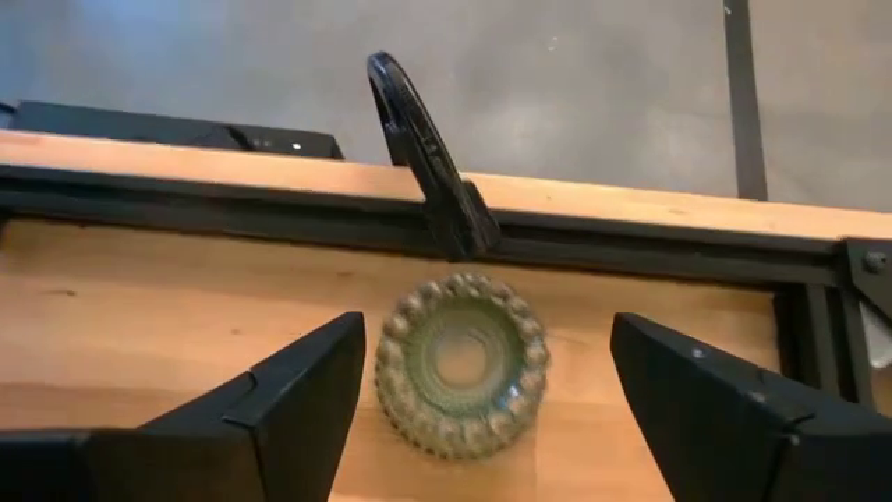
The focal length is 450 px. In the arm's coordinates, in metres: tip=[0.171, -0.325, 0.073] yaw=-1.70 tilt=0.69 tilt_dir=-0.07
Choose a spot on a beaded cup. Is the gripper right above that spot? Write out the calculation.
Beaded cup: at (463, 364)
Going straight down, the gripper lands at: (490, 360)
Error right in the picture ≈ -0.011 m
Error up in the picture ≈ -0.001 m
Picture right, in the arm's axes = (cos(yaw), sin(yaw)) = (cos(-1.70), sin(-1.70)) = (-0.129, -0.992)
Picture up, in the arm's axes = (-sin(yaw), cos(yaw)) = (0.992, -0.129)
Move = error right × picture right + error up × picture up = -0.011 × (-0.129, -0.992) + (-0.001) × (0.992, -0.129) = (0.000, 0.011) m
New position = tip + move = (0.171, -0.325) + (0.000, 0.011) = (0.171, -0.314) m
Length of the move = √(0.000² + 0.011²) = 0.011 m
Lined up (within 0.02 m)? 0.011 < 0.02, so yes
